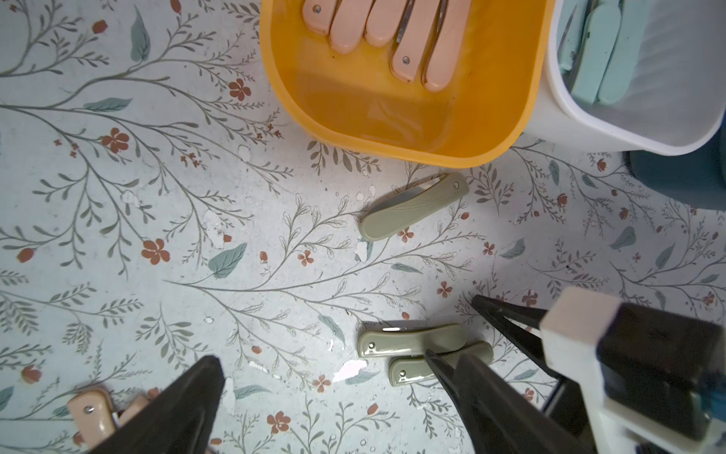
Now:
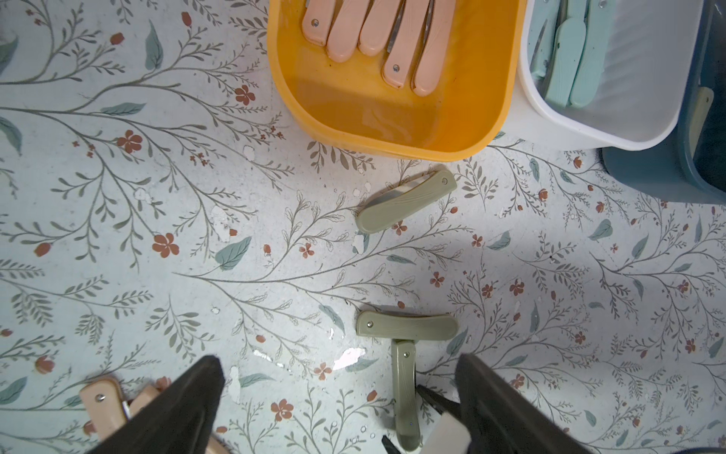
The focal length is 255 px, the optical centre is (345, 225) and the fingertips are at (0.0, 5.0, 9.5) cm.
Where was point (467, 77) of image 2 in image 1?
[485, 71]
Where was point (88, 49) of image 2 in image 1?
[68, 38]
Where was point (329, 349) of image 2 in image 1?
[328, 361]
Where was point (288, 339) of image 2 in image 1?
[285, 350]
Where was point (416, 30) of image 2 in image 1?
[429, 18]
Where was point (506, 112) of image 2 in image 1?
[530, 112]
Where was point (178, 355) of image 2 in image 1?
[170, 365]
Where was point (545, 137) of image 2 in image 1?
[568, 137]
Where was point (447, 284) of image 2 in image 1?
[455, 295]
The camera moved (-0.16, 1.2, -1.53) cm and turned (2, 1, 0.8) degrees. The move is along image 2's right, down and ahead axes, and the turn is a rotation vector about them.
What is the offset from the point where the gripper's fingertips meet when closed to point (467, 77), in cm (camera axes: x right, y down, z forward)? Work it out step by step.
Match in image 1: (485, 71)
Lens distortion: small
Corrected for the turn = (485, 71) rotated by (-2, -1, -0.8) degrees = (475, 82)
Shift in x = 475 - 467 = 8 px, too small to triangulate
Estimated depth ≈ 20.7 cm
Right of the camera ≈ 10.0 cm
Down from the camera ≈ -11.3 cm
From the fingertips = (right, down, depth) - fingertips = (10.0, -11.3, 20.7) - (0.0, 5.0, 9.5) = (10.0, -16.3, 11.2) cm
Would closing now pinch that exact spot? no
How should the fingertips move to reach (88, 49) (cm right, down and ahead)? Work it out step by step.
Match in image 1: (68, 38)
Lens distortion: small
Corrected for the turn = (68, 38) rotated by (-2, -1, -0.8) degrees = (63, 52)
Shift in x = 63 - 88 = -25 px
Pixels from centre = 63 - 345 = -282 px
Depth = (focal length * move right - pixels from centre * move ahead) / shift = (255 * (-0.16) - (-282) * (-1.53)) / (-25) = (-40.8 - 431.46) / (-25) = -472.26 / (-25) = 18.9 cm
Right of the camera ≈ -19.2 cm
Down from the camera ≈ -12.3 cm
From the fingertips = (right, down, depth) - fingertips = (-19.2, -12.3, 18.9) - (0.0, 5.0, 9.5) = (-19.2, -17.3, 9.4) cm
Would closing now pinch that exact spot? no
